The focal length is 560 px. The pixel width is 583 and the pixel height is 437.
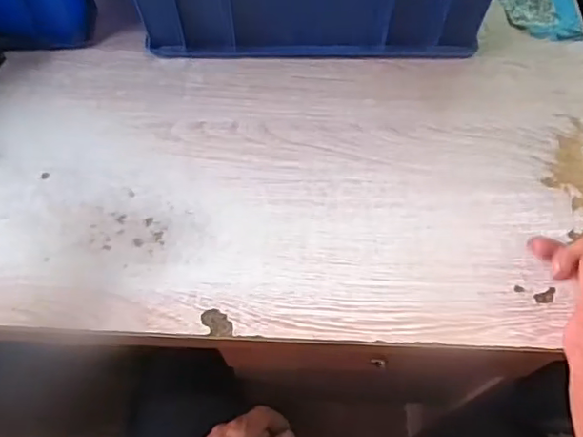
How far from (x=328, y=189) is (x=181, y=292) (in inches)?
6.05

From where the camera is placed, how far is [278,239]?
46.3 centimetres

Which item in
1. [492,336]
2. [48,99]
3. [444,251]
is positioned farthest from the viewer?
[48,99]

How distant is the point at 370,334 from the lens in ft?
1.389

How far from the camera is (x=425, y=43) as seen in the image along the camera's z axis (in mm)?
539

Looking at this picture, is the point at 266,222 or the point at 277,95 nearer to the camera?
the point at 266,222

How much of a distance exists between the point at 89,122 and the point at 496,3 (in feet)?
1.413

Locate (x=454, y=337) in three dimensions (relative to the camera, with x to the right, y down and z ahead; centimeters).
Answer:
(12.1, 8.8, 42.4)

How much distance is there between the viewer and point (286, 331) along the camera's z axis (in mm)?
427

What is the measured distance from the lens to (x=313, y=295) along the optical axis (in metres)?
0.442

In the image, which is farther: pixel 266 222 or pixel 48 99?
pixel 48 99

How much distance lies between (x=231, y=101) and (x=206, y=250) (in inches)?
5.97

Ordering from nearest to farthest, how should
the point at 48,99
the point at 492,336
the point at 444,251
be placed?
the point at 492,336 < the point at 444,251 < the point at 48,99

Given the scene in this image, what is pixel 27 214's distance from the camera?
47.6 centimetres

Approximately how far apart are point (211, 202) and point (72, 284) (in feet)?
0.433

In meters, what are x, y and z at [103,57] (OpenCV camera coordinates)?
(-0.193, -0.164, 0.559)

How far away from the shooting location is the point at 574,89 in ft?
1.751

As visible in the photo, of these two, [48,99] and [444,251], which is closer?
[444,251]

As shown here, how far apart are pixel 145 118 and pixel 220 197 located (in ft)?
0.369

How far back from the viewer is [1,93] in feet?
1.724

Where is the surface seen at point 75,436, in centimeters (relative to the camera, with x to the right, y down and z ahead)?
(-44.3, 44.4, 113.6)

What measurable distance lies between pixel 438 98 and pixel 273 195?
19.1 cm

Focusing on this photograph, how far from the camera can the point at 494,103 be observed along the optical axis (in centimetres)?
53.3
